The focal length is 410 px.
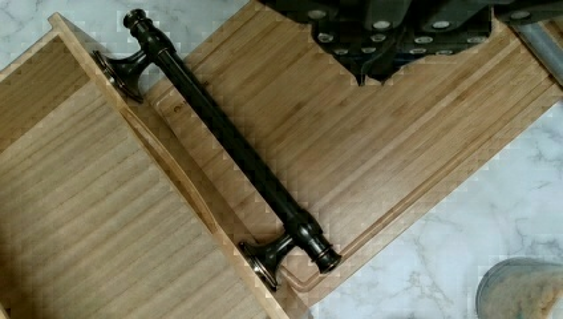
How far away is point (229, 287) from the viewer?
0.42m

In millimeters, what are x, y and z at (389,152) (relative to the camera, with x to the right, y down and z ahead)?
(106, -3, 428)

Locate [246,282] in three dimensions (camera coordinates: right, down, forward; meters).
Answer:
(-0.034, 0.104, 0.334)

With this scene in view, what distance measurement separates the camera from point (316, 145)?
43.5cm

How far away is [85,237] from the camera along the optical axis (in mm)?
443

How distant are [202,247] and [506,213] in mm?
313

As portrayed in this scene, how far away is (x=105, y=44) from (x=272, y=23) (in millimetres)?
198

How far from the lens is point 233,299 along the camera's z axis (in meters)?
0.42

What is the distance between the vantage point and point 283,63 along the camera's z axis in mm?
450

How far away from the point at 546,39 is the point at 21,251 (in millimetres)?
595

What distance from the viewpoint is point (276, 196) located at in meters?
0.37

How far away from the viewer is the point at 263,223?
428 mm

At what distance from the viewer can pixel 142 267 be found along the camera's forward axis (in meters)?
0.43

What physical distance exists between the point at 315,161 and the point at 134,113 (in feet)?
0.60

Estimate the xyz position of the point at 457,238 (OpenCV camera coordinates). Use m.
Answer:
(0.172, 0.084, 0.416)

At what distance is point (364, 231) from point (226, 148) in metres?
0.17

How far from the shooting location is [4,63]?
19.45 inches

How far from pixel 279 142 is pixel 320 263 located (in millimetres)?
140
